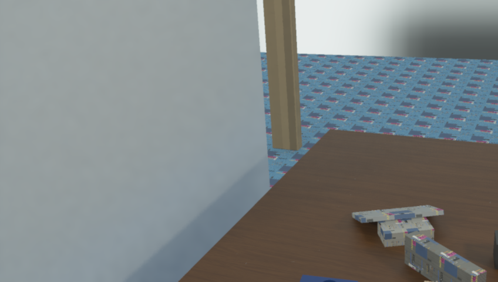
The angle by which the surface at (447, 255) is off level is 0 deg.
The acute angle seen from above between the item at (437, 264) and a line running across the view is 62 deg.
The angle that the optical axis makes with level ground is 21 deg.
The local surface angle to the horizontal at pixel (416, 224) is 0 deg.
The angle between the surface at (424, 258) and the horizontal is 90 deg.
